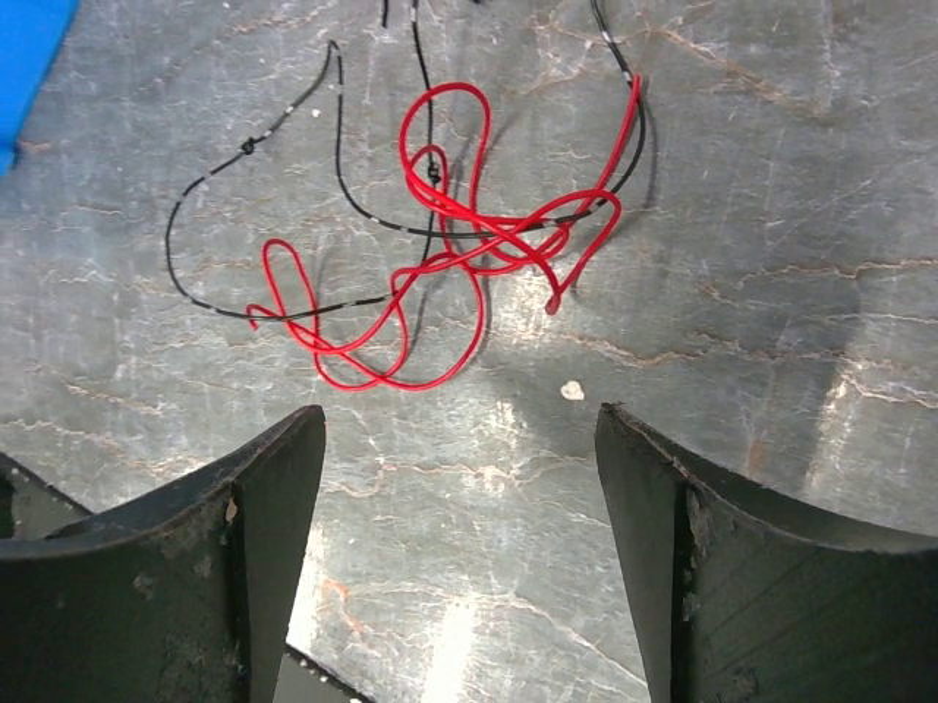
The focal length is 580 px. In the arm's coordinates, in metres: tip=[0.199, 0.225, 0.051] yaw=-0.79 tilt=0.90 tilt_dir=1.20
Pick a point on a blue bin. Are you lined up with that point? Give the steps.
Blue bin: pixel (34, 25)
Where the gripper would land if it went straight down: (516, 398)
Offset right in the image ≈ -0.221 m
Offset up in the image ≈ 0.157 m
Image right, in the arm's axes = (cos(yaw), sin(yaw)) = (cos(-0.79), sin(-0.79)) = (0.704, -0.710)
Image up, in the arm's axes = (-sin(yaw), cos(yaw)) = (0.710, 0.704)
Move = offset right × image right + offset up × image up = -0.221 × (0.704, -0.710) + 0.157 × (0.710, 0.704) = (-0.044, 0.267) m
Target = tip + move = (0.199, 0.225) + (-0.044, 0.267) = (0.155, 0.492) m
Distance to move = √((-0.044)² + 0.267²) = 0.271 m
Lined up (within 0.02 m)? 0.271 ≥ 0.02, so no
